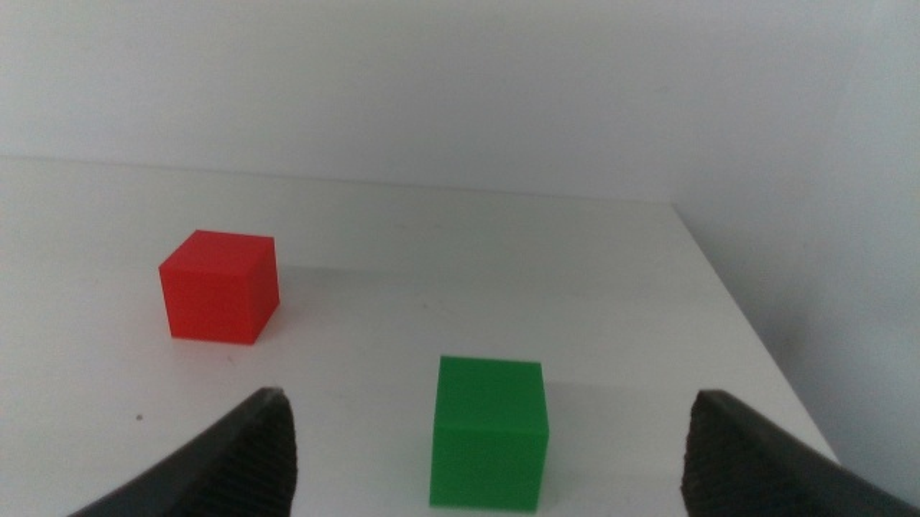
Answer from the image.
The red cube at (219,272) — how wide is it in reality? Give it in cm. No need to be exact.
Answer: That'd be about 7 centimetres.
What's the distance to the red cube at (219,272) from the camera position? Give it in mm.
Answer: I'd estimate 377 millimetres.
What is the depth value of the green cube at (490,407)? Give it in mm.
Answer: Approximately 289 millimetres.
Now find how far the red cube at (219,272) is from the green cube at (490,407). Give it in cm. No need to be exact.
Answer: Just about 18 centimetres.
